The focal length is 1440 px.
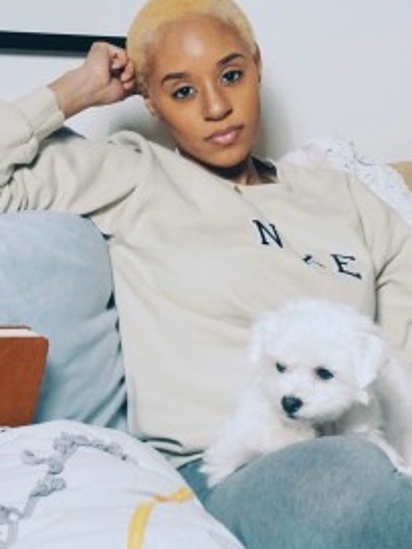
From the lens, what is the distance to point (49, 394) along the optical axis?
1876mm

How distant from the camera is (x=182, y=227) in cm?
200

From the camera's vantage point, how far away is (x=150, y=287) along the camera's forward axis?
197 cm

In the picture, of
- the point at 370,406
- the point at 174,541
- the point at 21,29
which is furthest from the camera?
the point at 21,29

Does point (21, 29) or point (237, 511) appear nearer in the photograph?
point (237, 511)

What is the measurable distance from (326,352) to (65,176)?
510mm

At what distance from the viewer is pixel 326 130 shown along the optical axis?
2.53 metres

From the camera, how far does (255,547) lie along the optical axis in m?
1.58

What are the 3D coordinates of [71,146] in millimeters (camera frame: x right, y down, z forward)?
(-189, -180, 2033)

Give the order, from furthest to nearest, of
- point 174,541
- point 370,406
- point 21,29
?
point 21,29, point 370,406, point 174,541

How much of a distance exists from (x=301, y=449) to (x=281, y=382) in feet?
0.31

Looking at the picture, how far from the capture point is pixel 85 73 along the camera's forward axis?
2.09 m

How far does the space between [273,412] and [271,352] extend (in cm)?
9

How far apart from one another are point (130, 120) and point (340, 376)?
82 centimetres

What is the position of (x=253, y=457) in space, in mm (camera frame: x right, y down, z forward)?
(58, 220, 1779)

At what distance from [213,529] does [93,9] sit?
1.02 meters

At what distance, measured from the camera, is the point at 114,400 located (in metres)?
1.96

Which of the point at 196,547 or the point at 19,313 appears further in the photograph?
the point at 19,313

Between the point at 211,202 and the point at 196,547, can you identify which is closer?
the point at 196,547

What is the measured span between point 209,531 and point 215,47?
804 mm

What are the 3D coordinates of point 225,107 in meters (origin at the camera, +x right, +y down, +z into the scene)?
(0.03, -0.24, 2.06)

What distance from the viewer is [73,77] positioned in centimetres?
208

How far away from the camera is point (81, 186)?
78.7 inches
